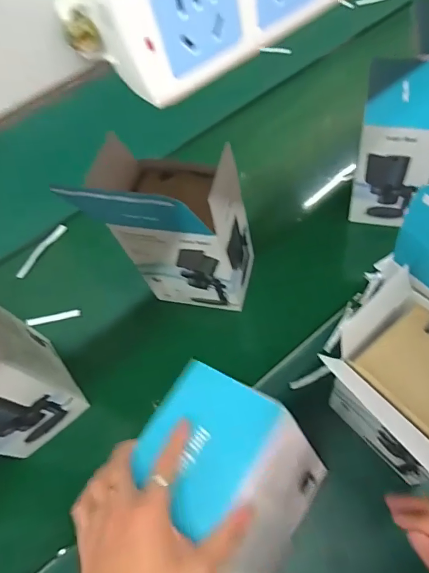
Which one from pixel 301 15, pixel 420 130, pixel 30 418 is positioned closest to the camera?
pixel 301 15

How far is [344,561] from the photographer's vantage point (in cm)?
56.3

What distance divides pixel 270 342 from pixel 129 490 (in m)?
0.508

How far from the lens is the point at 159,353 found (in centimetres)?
87.1

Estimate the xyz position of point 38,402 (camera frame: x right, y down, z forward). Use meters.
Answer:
(-0.233, 0.155, 0.616)

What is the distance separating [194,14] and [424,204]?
0.285 meters

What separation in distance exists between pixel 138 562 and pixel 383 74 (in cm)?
65.7

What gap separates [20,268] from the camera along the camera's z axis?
850 mm

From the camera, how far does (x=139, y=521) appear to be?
0.339 metres

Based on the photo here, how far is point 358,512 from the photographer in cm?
57.5

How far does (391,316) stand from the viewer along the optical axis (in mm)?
435

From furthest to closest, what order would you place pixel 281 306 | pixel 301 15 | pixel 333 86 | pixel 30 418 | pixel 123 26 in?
pixel 333 86, pixel 281 306, pixel 30 418, pixel 301 15, pixel 123 26

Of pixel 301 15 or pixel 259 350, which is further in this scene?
pixel 259 350

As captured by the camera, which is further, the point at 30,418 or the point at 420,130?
the point at 30,418

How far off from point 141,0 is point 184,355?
0.771 metres

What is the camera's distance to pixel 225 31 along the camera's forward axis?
157mm

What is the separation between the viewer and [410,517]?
395 millimetres

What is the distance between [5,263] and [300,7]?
0.803 meters

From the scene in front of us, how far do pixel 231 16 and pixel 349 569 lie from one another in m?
0.649

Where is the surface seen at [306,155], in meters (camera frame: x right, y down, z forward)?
(0.417, -0.586, 1.829)

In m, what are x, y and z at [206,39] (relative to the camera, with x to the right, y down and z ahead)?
(-0.002, -0.092, 0.156)

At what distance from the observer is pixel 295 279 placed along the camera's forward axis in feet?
2.653

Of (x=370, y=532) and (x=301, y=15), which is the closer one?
(x=301, y=15)
